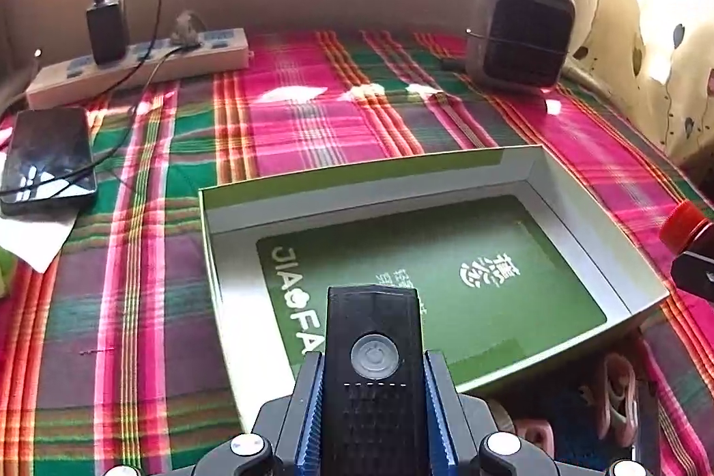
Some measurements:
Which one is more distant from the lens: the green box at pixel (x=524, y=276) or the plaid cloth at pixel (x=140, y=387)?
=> the green box
